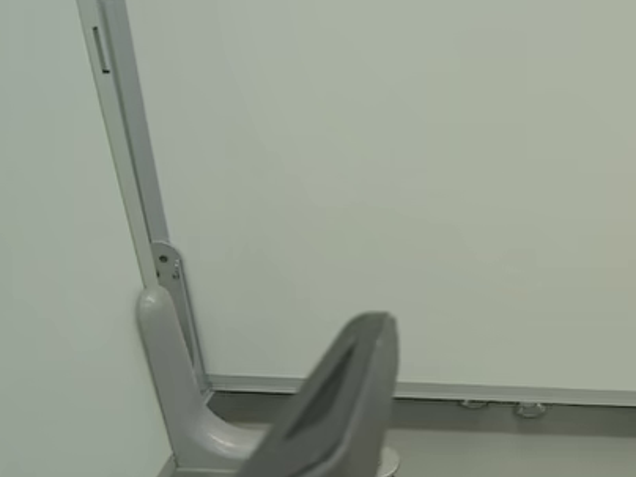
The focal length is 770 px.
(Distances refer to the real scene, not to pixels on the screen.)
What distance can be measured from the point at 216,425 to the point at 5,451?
0.24 meters

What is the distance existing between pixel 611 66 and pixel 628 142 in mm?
71

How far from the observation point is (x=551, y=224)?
0.72 metres

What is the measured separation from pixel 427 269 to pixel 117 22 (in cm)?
34.9

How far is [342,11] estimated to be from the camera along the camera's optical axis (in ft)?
2.28

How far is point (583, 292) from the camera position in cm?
74.4

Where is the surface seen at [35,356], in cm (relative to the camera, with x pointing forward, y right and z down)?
(58.2, -18.6, 8.2)

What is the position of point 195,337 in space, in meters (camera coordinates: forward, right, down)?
(0.875, -0.123, 0.107)

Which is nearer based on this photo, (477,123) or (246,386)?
(477,123)

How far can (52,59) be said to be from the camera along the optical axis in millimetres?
594

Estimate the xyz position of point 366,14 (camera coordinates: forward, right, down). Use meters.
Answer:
(0.691, 0.044, -0.192)

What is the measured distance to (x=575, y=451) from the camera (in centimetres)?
81.3

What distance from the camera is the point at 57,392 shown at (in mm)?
606

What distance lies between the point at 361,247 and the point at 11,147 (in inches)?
13.09

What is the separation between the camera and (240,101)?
0.75m

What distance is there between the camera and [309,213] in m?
0.78

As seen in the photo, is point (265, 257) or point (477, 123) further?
point (265, 257)

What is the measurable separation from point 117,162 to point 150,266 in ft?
0.32

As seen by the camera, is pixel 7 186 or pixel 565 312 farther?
pixel 565 312

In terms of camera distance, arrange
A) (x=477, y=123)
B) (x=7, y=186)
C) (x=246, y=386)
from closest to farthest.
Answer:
1. (x=7, y=186)
2. (x=477, y=123)
3. (x=246, y=386)

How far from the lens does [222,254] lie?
824mm

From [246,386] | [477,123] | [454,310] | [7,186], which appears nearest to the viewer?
[7,186]

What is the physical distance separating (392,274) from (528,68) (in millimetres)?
246
